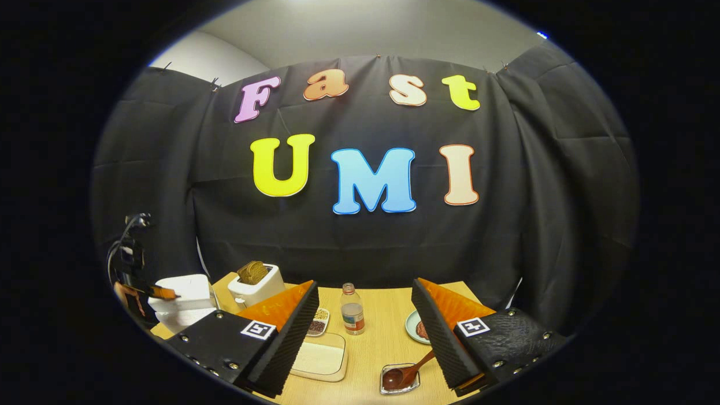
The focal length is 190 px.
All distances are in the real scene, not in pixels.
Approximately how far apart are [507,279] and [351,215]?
0.894m

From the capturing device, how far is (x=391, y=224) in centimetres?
74.7

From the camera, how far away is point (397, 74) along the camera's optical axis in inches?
28.91

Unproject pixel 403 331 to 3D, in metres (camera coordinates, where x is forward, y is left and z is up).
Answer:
(0.417, -0.128, -0.441)

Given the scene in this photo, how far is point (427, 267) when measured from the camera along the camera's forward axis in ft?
2.440

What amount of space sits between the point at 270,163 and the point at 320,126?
0.294 m

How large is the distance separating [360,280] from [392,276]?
14.3 cm

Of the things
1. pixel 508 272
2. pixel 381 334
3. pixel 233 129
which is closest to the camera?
pixel 381 334

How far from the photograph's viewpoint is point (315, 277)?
2.531 feet

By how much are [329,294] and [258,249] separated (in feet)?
1.372

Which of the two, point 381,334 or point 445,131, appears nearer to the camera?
point 381,334

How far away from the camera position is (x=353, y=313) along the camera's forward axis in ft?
1.325

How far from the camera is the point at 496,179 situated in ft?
2.296

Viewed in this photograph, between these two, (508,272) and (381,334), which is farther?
(508,272)

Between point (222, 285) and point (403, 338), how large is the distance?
2.699ft

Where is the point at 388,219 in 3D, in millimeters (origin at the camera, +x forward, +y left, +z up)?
(747, -115, -80)

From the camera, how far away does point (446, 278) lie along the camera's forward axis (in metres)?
0.740

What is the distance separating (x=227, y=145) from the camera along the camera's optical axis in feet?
2.414

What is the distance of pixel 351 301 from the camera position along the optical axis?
1.343ft

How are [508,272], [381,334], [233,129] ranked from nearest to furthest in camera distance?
[381,334]
[508,272]
[233,129]

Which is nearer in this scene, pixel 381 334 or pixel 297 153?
pixel 381 334

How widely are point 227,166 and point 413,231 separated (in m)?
0.966

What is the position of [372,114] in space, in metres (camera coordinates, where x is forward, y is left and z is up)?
(0.740, -0.054, 0.449)
